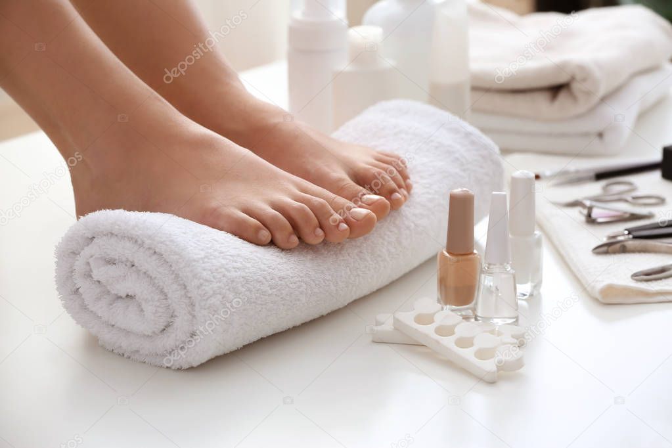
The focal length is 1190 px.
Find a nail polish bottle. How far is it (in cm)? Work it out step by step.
Location: (497, 269)
Edge pixels: (497, 324), (498, 191)
Size in pixels = √((498 − 497)² + (324 − 191)²) = 133 px
Physical size ≈ 7.8 cm
Distance from the camera = focal length × physical size ÷ size in pixels = 1190 × 7.8 ÷ 133 = 69.8 cm
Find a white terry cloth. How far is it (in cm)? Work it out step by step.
Location: (265, 285)
Edge pixels: (80, 322), (500, 163)
Size in pixels = √((500 − 80)² + (322 − 163)²) = 449 px
Physical size ≈ 25.8 cm
Distance from the camera = focal length × physical size ÷ size in pixels = 1190 × 25.8 ÷ 449 = 68.4 cm
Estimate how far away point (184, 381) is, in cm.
66.0
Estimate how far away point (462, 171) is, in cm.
83.7
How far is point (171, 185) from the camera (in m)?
0.75
